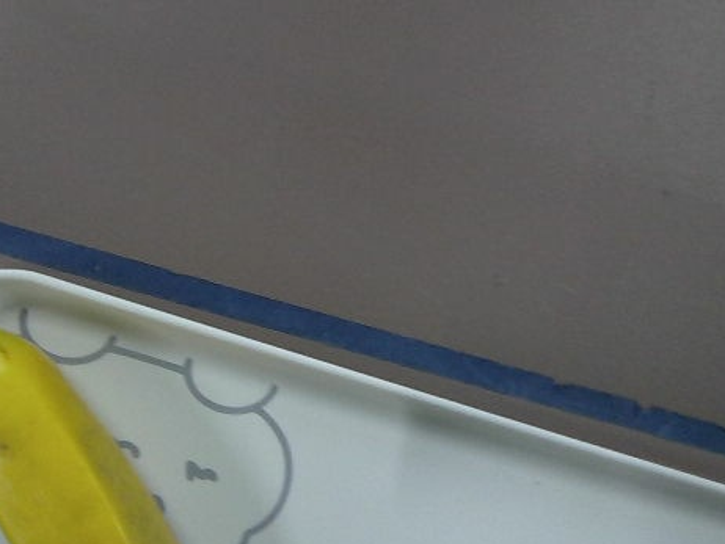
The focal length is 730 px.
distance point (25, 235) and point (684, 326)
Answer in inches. 9.0 in.
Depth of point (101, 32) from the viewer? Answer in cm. 24.5 cm.
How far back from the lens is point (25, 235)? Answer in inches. 9.2 in.
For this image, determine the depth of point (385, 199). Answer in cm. 25.4 cm.
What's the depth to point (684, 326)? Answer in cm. 26.6 cm.
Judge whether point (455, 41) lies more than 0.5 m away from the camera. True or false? False.
